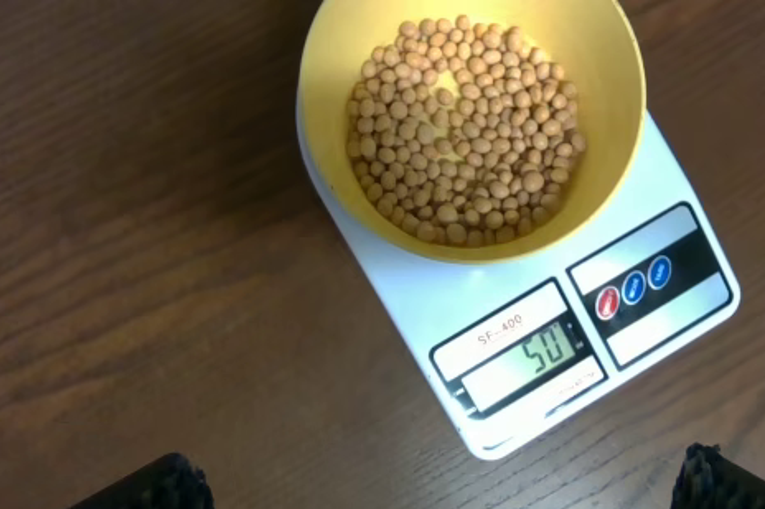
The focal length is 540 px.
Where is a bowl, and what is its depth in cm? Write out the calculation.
Pixel: (605, 91)
Edge pixels: (305, 131), (640, 131)
Size in the image = 640 - 305 = 335 px
Actual size: about 11.8 cm
Depth = focal length * actual size / size in the image = 540 * 11.8 / 335 = 19.0 cm
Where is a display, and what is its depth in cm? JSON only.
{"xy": [531, 350], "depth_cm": 24.5}
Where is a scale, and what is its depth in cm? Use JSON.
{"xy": [671, 182], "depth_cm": 24.9}
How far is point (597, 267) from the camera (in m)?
0.25
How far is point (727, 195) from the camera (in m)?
0.27
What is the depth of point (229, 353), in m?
0.26
